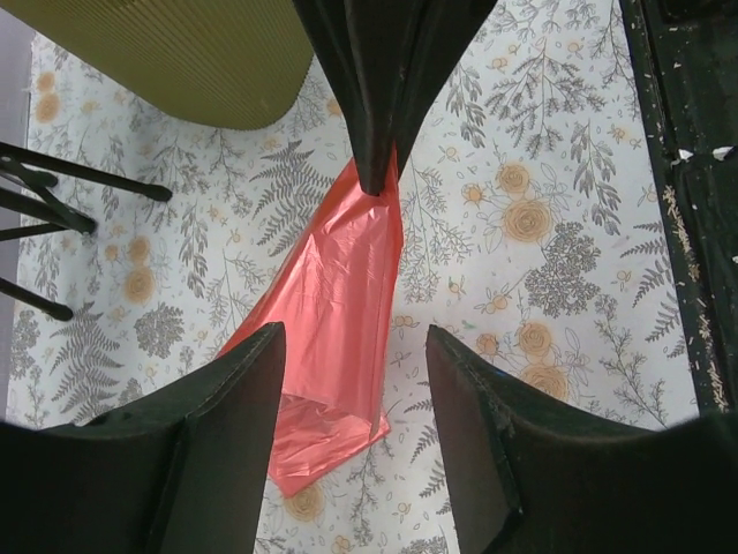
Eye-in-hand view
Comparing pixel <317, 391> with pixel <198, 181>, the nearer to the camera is pixel <317, 391>.
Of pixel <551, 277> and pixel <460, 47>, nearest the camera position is pixel <460, 47>.
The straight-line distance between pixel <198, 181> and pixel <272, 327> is 41 cm.
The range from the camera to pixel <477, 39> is 45 cm.
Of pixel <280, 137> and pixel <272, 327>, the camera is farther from pixel <280, 137>.
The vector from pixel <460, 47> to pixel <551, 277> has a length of 31 cm.
